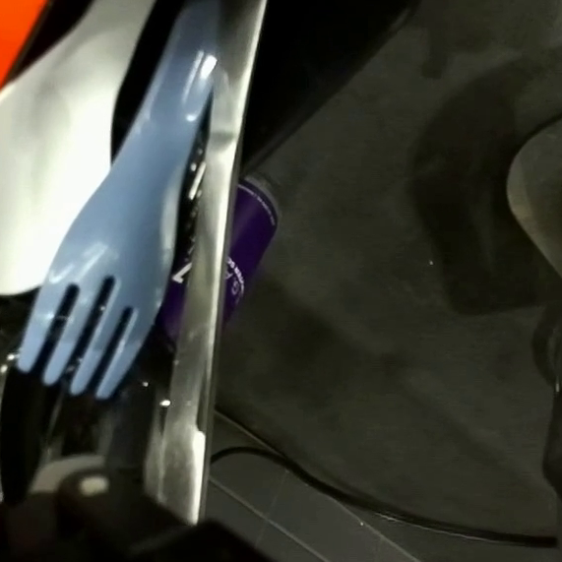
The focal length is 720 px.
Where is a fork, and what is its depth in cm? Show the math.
Position in the image: (130, 218)
Opposite edges: (58, 383), (212, 75)
Size in the image = sqrt((212 - 58)**2 + (383 - 75)**2) = 344 px
Actual size ~ 8.3 cm
Distance = focal length * actual size / size in the image = 720 * 8.3 / 344 = 17.4 cm
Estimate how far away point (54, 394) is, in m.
0.180
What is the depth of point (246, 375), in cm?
49.2
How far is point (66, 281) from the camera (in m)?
0.164
